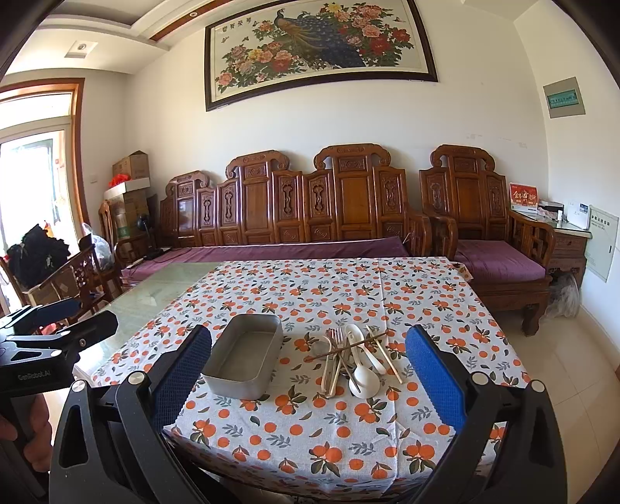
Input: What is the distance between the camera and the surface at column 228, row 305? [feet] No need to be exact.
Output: Around 2 ft
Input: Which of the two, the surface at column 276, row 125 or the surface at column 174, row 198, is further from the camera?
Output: The surface at column 174, row 198
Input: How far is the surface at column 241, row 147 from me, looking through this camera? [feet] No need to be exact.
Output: Around 5 ft
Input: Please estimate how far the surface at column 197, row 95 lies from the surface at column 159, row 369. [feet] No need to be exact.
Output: Around 8 ft
